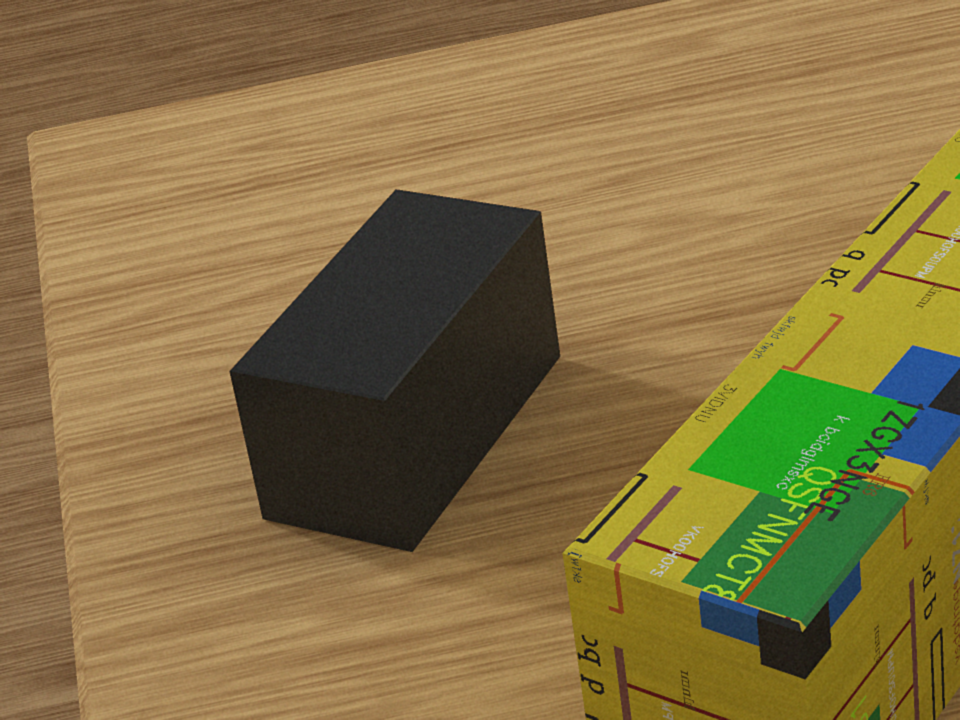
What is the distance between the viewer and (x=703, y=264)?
0.500m

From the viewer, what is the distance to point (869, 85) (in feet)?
1.802

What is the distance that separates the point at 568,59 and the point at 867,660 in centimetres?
24.7

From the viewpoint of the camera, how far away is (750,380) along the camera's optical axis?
383 mm

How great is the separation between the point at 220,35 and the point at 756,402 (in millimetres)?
2392

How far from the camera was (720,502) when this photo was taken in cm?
36.0

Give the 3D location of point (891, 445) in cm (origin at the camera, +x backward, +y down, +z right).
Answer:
(-36.6, 1.2, 5.9)

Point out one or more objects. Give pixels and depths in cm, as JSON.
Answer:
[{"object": "block", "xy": [398, 368], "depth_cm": 42.5}]

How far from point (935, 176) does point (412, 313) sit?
92 mm

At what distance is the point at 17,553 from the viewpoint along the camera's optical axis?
2.019 metres

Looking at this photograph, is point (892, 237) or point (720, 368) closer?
point (892, 237)

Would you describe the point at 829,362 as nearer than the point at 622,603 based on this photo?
No

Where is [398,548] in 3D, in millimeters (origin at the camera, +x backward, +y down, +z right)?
(-438, 32, -14)

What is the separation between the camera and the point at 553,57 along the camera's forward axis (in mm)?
578

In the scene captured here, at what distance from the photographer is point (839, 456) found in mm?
365

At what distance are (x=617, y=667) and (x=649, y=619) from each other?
13 mm

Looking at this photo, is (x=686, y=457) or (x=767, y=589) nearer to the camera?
(x=767, y=589)

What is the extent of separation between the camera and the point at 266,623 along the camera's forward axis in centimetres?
42.7
